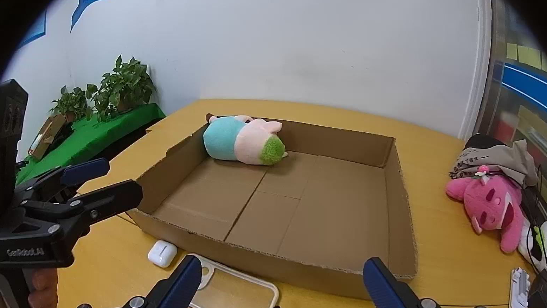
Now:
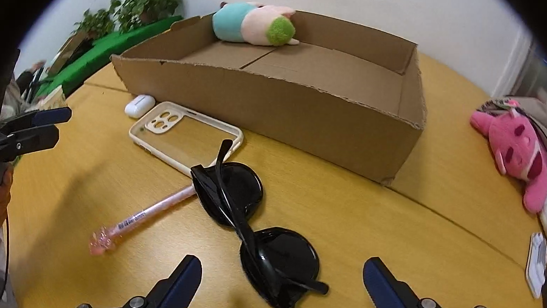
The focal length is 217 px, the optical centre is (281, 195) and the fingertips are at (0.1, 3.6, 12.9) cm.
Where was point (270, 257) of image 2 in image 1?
out of view
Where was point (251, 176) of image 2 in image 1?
out of view
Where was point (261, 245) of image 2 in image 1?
out of view
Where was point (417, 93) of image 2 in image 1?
[406, 226]
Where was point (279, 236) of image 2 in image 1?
out of view
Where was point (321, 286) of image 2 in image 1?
out of view
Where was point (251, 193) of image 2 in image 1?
out of view
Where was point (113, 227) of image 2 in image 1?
out of view
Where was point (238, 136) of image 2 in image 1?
[275, 291]
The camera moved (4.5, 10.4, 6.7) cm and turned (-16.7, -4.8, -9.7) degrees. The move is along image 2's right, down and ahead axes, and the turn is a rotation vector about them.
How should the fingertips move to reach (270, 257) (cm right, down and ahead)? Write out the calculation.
In image 1: out of view, so can't triangulate
Estimated depth ≈ 15.3 cm
Right of the camera = (x - centre x) * depth / focal length = (270 - 281) * 15.3 / 217 = -0.8 cm
Down from the camera = (y - centre y) * depth / focal length = (257 - 195) * 15.3 / 217 = 4.4 cm
Offset = (right, down, depth) - fingertips = (-0.8, 4.4, 15.3) - (0.1, 3.6, 12.9) = (-0.9, 0.8, 2.4) cm
Is that point where the fingertips would close? no
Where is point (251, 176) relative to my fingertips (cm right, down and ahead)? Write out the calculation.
In image 1: out of view, so can't triangulate
Estimated depth ≈ 18.7 cm
Right of the camera = (x - centre x) * depth / focal length = (251 - 281) * 18.7 / 217 = -2.6 cm
Down from the camera = (y - centre y) * depth / focal length = (176 - 195) * 18.7 / 217 = -1.6 cm
Offset = (right, down, depth) - fingertips = (-2.6, -1.6, 18.7) - (0.1, 3.6, 12.9) = (-2.7, -5.2, 5.8) cm
Is that point where the fingertips would close? no
